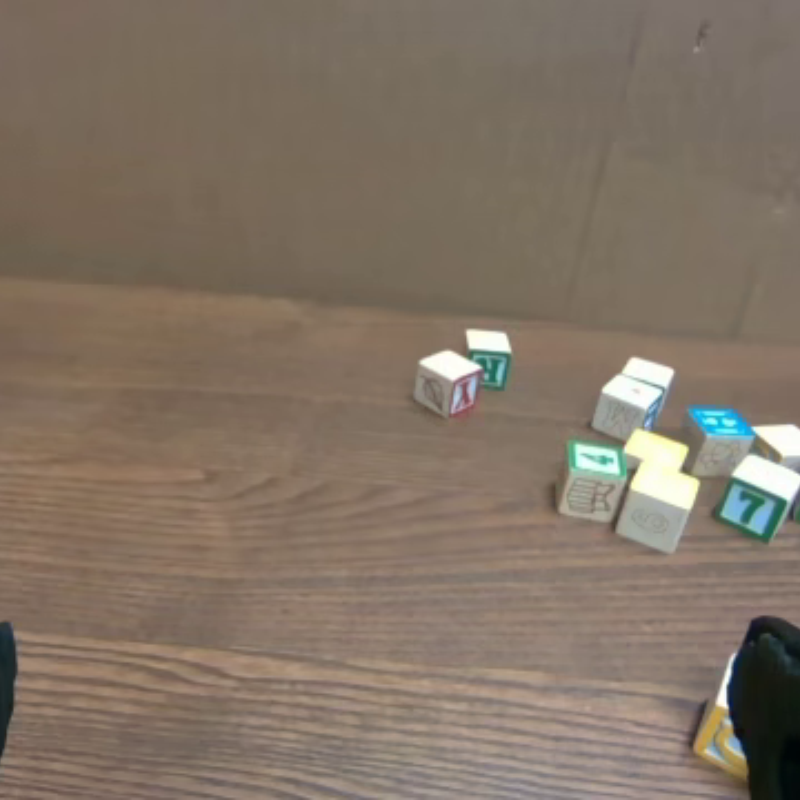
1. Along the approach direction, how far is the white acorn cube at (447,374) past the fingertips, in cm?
Still 35.0 centimetres.
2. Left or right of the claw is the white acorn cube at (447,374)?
Right!
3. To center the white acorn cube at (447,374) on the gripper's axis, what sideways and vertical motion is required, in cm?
The gripper should go 6.5 centimetres right and 11.4 centimetres down.
